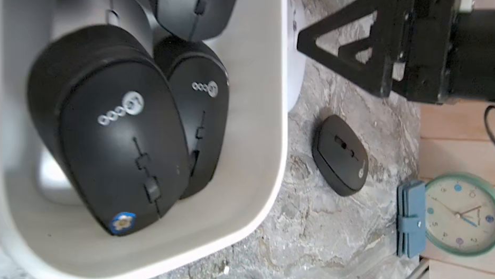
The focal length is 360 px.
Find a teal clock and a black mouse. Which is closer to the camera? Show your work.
Teal clock: pixel (467, 215), depth ≈ 56.0 cm
Black mouse: pixel (337, 151), depth ≈ 35.9 cm
Compare the depths: 35.9 < 56.0
Closer: black mouse
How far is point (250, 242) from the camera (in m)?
0.30
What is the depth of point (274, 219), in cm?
32.0
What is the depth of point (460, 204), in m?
0.56
